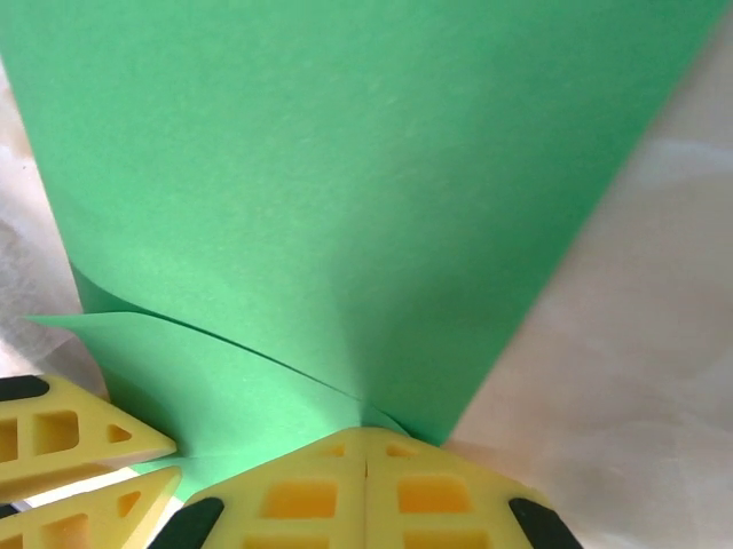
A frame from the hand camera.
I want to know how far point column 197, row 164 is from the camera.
Roughly 7.8 centimeters.
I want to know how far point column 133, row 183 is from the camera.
Roughly 8.8 centimeters.
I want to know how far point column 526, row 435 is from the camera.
Roughly 7.4 centimeters.
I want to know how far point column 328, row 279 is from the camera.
Roughly 7.7 centimeters.
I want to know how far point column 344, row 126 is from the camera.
Roughly 6.2 centimeters.
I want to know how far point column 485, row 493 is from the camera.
Roughly 6.5 centimeters.
